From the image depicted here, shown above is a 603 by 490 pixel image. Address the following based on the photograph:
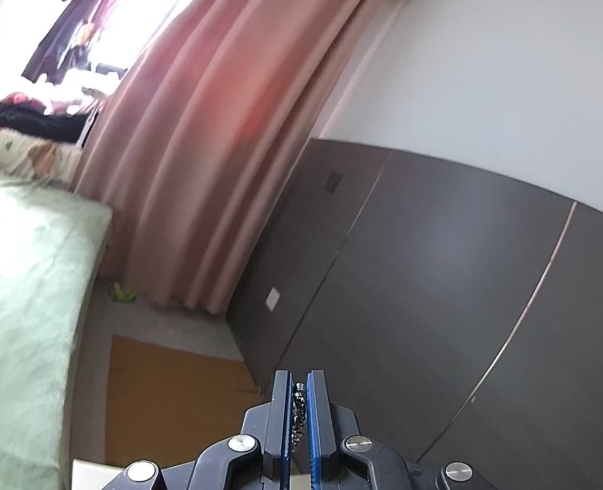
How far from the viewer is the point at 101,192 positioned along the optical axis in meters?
1.38

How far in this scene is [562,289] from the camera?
55.8 centimetres

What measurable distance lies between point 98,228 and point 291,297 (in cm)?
86.8

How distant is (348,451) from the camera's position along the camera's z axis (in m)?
0.07

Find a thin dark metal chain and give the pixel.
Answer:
(298, 412)

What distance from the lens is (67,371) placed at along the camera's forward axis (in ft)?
1.43

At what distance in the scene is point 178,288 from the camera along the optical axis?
1648 mm

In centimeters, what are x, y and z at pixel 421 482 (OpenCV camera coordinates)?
(2.9, 5.4, 5.7)

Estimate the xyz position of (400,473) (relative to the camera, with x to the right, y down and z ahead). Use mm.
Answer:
(23, 50, 57)

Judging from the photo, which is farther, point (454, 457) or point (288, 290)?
point (288, 290)

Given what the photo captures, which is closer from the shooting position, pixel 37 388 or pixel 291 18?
pixel 37 388

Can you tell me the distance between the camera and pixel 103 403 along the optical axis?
2.772ft

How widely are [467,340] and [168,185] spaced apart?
138.6 cm

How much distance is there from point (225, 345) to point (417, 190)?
3.972 ft

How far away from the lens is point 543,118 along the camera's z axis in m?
0.72

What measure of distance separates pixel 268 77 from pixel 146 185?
2.589 ft

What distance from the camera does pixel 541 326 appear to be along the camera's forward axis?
0.57 meters

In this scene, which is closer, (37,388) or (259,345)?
(37,388)
